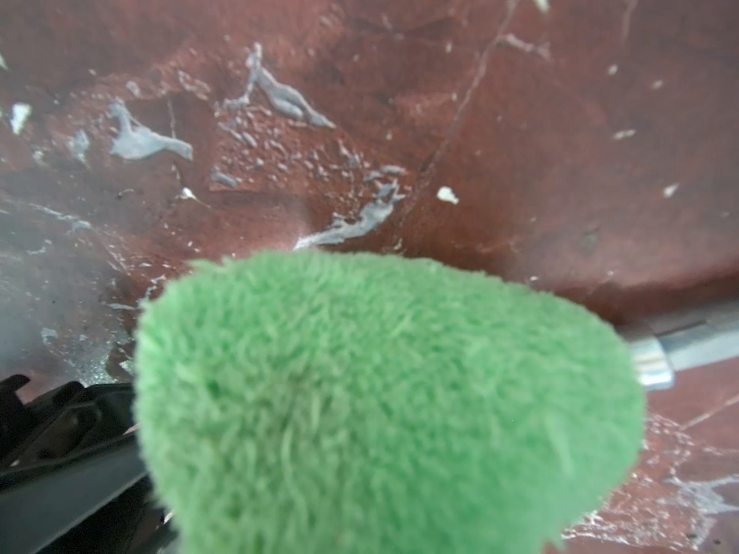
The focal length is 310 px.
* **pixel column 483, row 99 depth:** 0.07 meters.
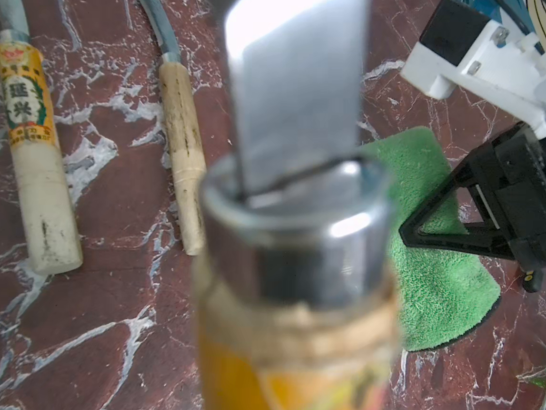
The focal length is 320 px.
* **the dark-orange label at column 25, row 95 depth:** 0.19 meters.
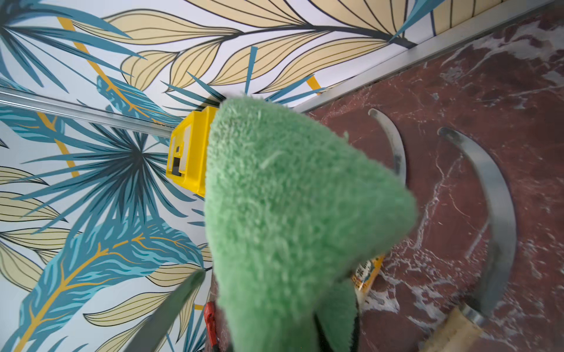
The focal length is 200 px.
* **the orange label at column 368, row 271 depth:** 0.24 meters.
